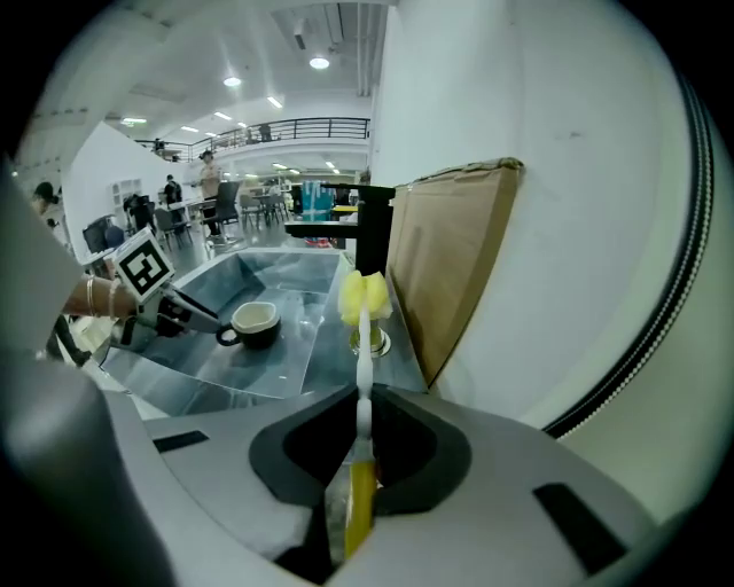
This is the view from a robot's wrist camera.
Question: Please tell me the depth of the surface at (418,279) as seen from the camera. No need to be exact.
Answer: 26cm

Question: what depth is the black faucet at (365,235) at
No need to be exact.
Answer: 24cm

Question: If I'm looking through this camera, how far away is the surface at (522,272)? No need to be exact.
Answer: 9cm

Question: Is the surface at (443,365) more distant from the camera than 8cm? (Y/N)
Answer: Y

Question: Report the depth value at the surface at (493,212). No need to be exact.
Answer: 10cm

